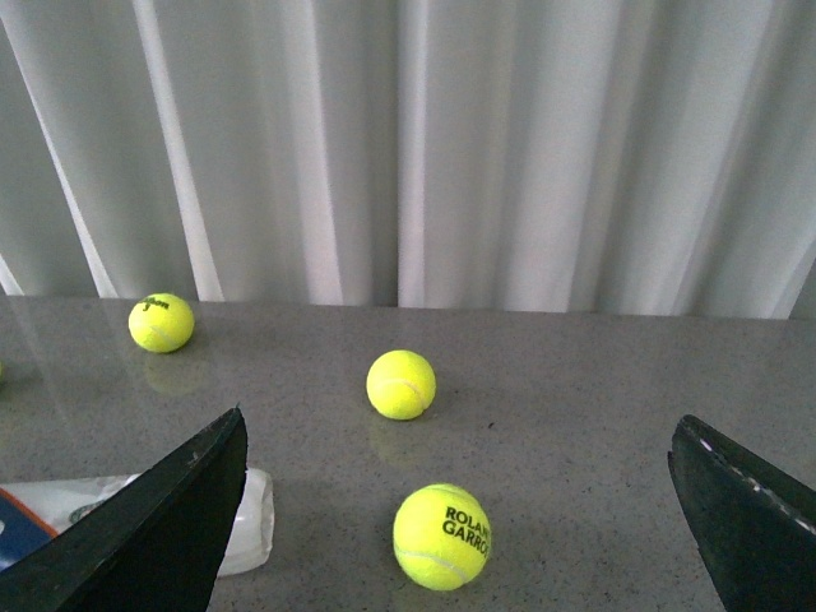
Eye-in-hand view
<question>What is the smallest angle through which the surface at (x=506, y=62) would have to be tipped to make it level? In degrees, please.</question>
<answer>83</answer>
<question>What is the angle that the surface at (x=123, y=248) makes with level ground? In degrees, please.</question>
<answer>83</answer>
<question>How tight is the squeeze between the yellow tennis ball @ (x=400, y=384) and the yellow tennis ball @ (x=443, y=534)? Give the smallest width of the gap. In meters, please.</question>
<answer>0.132</answer>
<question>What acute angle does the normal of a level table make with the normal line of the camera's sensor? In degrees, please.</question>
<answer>62</answer>
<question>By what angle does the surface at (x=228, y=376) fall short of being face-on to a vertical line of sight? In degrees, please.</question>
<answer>0</answer>
